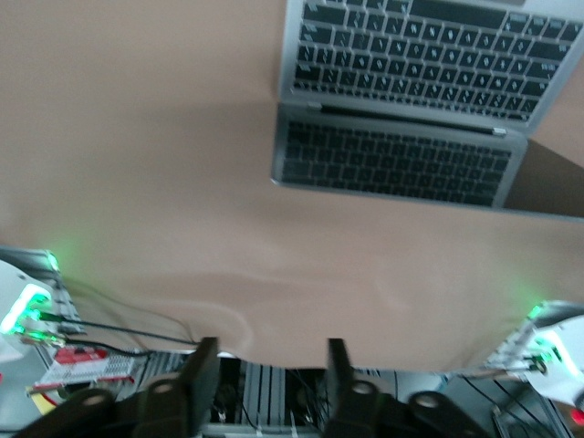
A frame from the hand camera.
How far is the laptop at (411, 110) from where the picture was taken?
15.5 inches
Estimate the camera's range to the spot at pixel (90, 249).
20.5 inches
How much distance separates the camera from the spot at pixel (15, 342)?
21.6 inches
